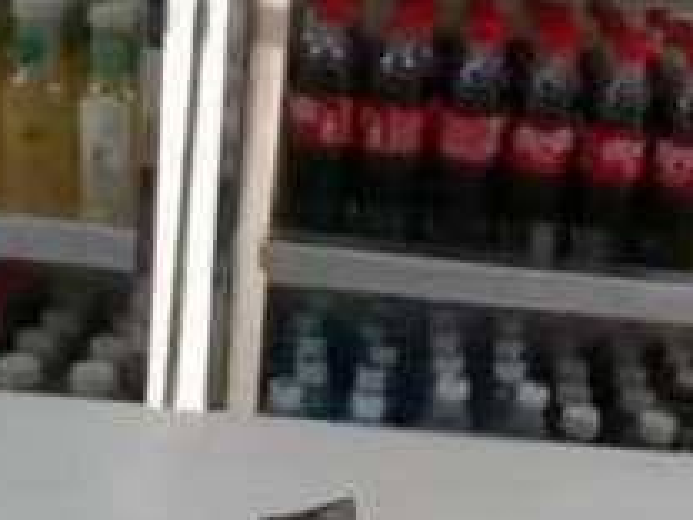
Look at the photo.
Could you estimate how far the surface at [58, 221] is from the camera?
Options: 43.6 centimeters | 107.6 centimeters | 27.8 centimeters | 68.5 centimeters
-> 107.6 centimeters
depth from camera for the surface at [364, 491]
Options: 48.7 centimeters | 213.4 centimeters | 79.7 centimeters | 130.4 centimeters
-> 48.7 centimeters
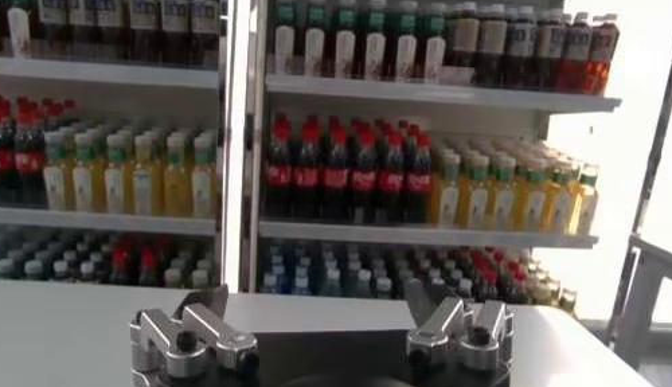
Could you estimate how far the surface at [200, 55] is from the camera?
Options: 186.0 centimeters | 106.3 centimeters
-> 106.3 centimeters
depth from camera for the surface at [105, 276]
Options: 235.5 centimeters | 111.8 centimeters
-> 111.8 centimeters
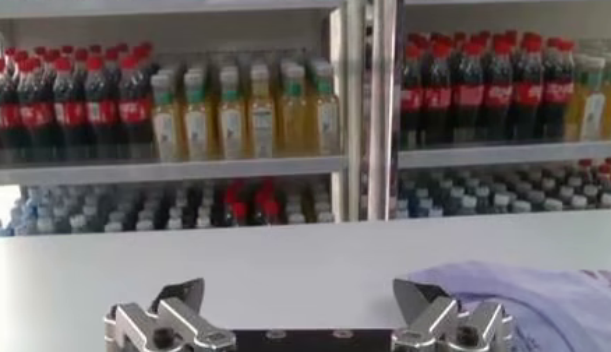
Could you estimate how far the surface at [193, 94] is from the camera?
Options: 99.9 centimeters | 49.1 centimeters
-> 99.9 centimeters
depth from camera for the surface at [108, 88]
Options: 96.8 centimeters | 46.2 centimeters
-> 96.8 centimeters
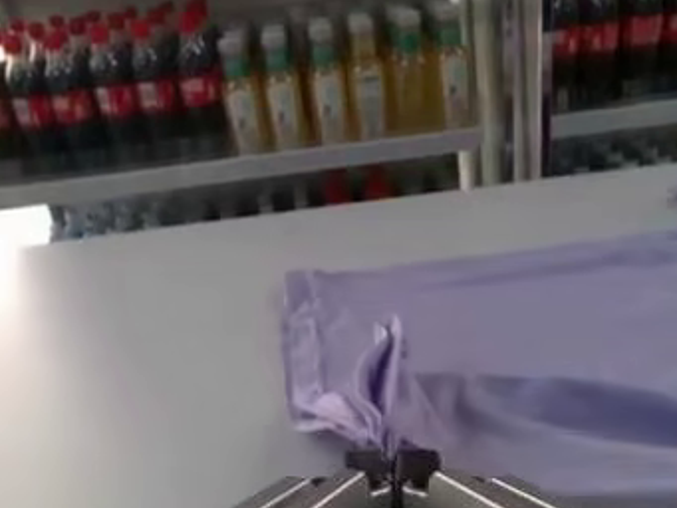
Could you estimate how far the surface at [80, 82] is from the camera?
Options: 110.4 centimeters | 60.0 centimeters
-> 110.4 centimeters
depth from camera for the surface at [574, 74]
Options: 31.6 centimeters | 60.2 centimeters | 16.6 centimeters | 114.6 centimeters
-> 114.6 centimeters
